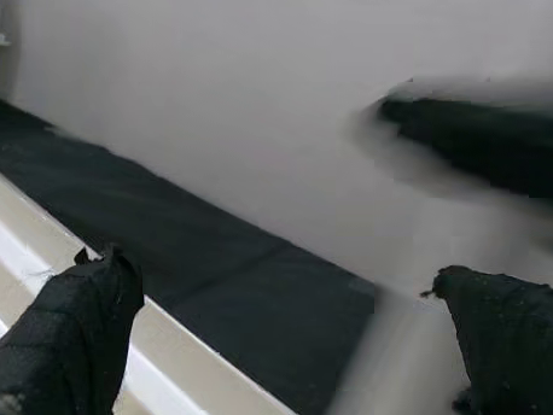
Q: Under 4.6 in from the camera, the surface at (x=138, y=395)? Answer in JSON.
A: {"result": false}
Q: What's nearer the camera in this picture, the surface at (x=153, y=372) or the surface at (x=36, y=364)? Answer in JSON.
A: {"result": "surface at (x=36, y=364)"}
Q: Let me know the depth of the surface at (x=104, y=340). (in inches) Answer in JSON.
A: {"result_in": 3.1}
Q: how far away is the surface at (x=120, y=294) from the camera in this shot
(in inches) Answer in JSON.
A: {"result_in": 3.5}
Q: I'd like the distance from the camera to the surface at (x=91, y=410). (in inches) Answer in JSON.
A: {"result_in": 2.8}
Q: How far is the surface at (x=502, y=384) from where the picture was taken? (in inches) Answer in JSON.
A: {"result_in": 3.2}
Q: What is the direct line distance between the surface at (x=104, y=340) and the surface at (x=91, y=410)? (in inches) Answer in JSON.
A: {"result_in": 0.4}
